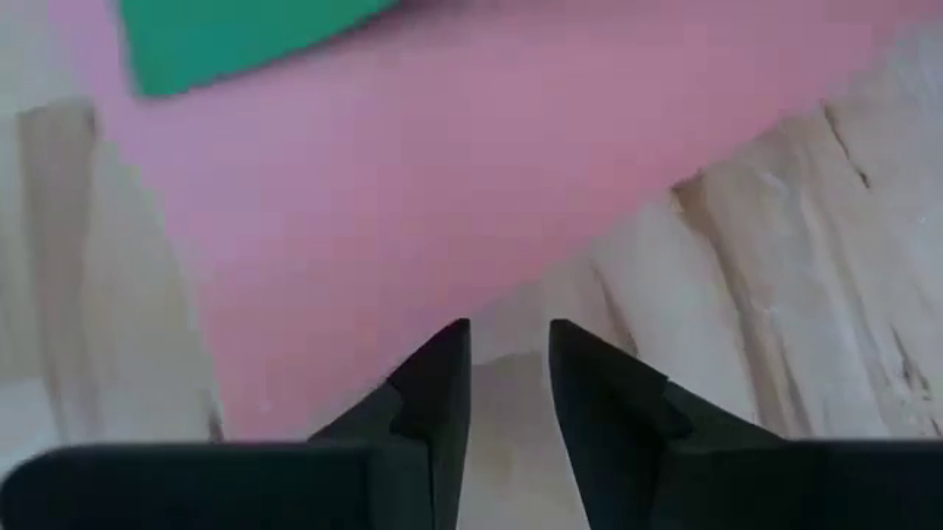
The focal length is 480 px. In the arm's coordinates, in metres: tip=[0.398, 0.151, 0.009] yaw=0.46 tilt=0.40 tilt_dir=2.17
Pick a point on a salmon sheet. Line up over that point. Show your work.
Salmon sheet: at (442, 193)
Going straight down, the gripper lands at: (511, 339)
Offset right in the image ≈ -0.018 m
Offset up in the image ≈ 0.038 m
Image right, in the arm's axes = (cos(yaw), sin(yaw)) = (cos(0.46), sin(0.46)) = (0.896, 0.444)
Image up, in the arm's axes = (-sin(yaw), cos(yaw)) = (-0.444, 0.896)
Move = offset right · image right + offset up · image up = -0.018 · (0.896, 0.444) + 0.038 · (-0.444, 0.896) = (-0.033, 0.026) m
Goal = tip + move = (0.398, 0.151) + (-0.033, 0.026) = (0.365, 0.177) m
Length of the move = √((-0.033)² + 0.026²) = 0.042 m
Lined up before the move (within 0.02 m)? 0.042 ≥ 0.02, so no
